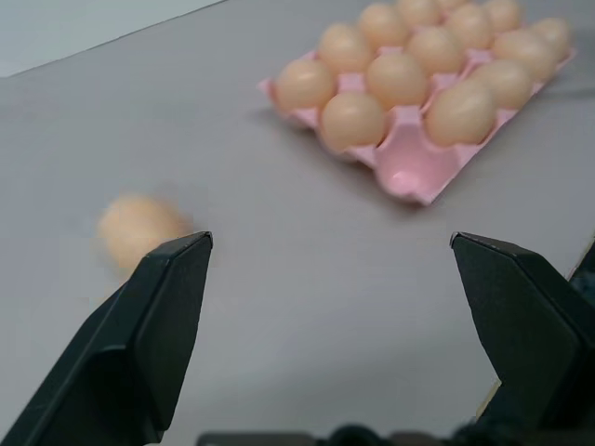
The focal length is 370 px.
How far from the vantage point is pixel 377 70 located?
0.23 metres

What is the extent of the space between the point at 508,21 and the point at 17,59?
391 millimetres

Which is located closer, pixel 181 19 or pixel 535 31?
pixel 535 31

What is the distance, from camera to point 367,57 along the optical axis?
248 millimetres

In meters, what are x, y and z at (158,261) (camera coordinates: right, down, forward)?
(-0.028, 0.007, 0.074)

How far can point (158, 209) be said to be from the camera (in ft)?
0.59

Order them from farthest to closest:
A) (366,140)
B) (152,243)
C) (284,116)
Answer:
(284,116) > (366,140) > (152,243)

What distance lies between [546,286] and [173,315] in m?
0.07

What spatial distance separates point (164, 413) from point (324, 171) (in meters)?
0.19

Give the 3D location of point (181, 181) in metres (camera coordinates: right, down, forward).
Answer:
(-0.071, -0.026, 0.223)

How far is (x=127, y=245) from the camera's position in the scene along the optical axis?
169mm

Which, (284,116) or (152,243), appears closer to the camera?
(152,243)

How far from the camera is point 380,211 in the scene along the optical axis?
0.721 feet

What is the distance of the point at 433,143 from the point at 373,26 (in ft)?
0.34

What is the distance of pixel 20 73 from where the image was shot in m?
0.28

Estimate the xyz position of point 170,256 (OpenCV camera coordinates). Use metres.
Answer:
(-0.027, 0.007, 0.076)

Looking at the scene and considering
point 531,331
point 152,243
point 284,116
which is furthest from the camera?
point 284,116

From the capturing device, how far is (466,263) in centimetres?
9.6

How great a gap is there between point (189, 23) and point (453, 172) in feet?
0.89

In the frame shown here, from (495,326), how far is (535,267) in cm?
1.7

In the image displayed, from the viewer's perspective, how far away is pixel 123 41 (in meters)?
0.31

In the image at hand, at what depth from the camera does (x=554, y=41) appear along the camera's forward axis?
0.892ft

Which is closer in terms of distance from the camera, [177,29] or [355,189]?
[355,189]
